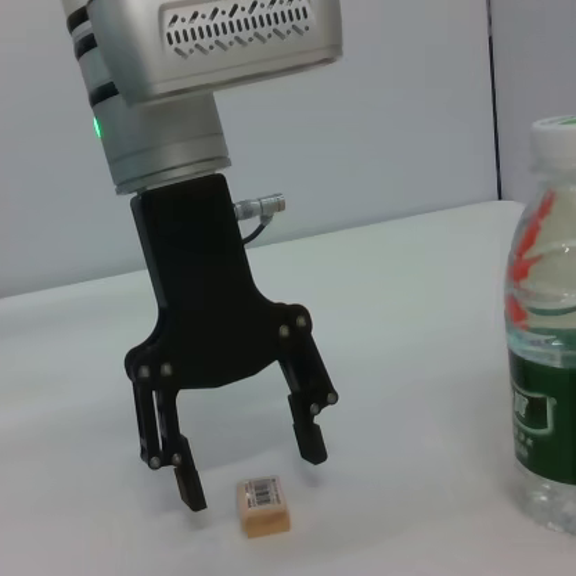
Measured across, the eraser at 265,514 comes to 2.2 centimeters.
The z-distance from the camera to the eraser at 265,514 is 39.7 centimeters.
